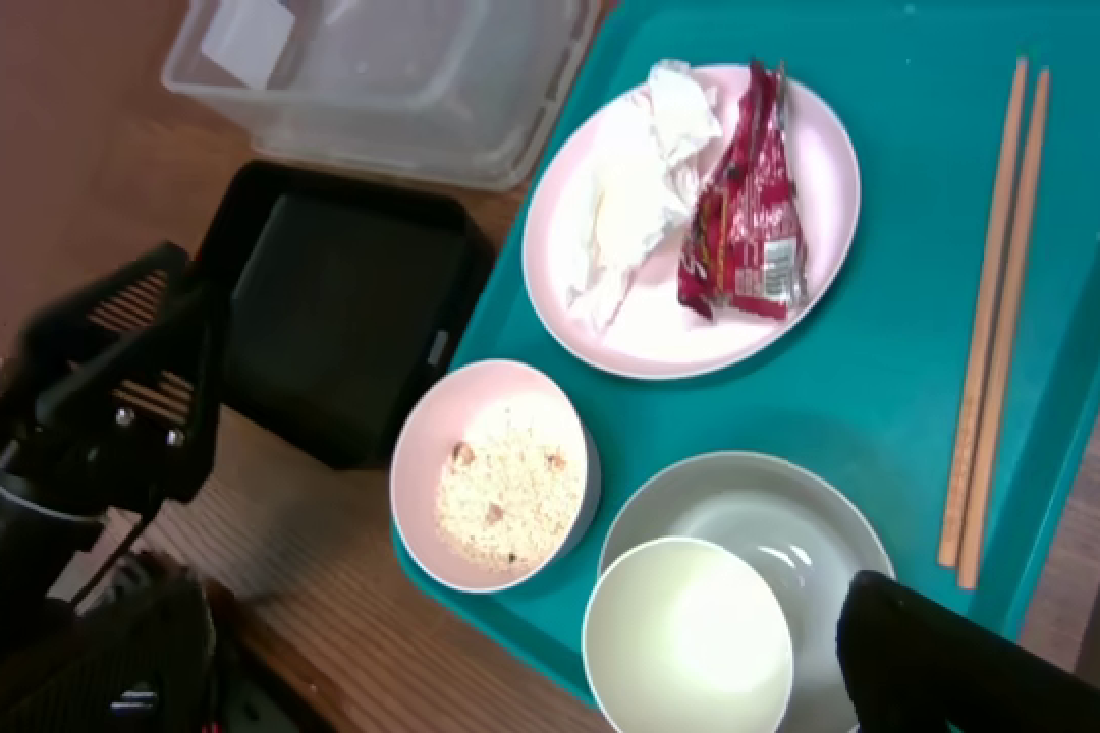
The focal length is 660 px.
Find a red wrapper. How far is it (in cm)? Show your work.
Position in the image: (742, 247)
Opposite edges: (742, 96), (742, 310)
Size in pixels = 310 - 96 = 214 px
Real size ≈ 11.2 cm
Depth = focal length · real size / size in pixels = 660 · 11.2 / 214 = 34.5 cm
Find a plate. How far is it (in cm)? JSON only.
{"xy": [661, 345], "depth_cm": 35.9}
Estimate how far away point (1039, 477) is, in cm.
26.1
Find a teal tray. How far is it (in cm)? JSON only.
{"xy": [838, 404], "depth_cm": 31.1}
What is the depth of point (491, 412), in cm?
38.5
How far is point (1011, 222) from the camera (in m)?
0.296
